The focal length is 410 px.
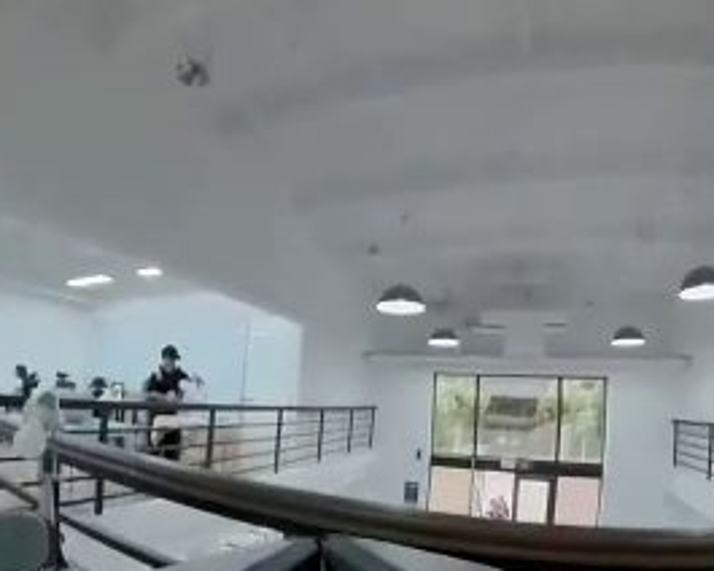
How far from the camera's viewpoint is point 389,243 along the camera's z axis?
5583 millimetres

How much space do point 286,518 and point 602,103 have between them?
150.06 inches

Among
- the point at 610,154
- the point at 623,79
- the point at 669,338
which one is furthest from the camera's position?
the point at 669,338

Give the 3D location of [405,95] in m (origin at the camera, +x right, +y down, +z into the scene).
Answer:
(0.415, -1.594, 3.336)

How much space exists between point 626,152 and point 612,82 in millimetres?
924

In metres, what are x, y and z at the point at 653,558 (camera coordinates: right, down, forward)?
(0.438, 0.375, 0.443)

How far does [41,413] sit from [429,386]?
7.19 m

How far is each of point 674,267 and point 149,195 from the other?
6.53m

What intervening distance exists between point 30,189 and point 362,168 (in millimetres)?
3036

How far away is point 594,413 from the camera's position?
6.32 metres

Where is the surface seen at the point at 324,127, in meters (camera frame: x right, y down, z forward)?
(-0.286, -1.474, 3.739)

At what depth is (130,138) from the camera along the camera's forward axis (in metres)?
3.08

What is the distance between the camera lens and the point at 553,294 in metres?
6.22

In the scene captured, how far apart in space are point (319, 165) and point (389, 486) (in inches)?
224.86

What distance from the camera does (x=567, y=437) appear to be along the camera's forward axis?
20.996 feet

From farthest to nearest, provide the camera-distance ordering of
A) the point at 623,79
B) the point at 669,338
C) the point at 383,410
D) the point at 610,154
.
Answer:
the point at 383,410, the point at 669,338, the point at 610,154, the point at 623,79

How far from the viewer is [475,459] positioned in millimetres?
6854

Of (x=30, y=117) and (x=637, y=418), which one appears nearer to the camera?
(x=30, y=117)

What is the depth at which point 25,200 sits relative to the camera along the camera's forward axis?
2.42m

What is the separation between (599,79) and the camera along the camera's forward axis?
2.88 metres

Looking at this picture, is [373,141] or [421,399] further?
[421,399]

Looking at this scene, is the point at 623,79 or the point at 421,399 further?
the point at 421,399

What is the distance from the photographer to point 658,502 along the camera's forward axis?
534.8cm
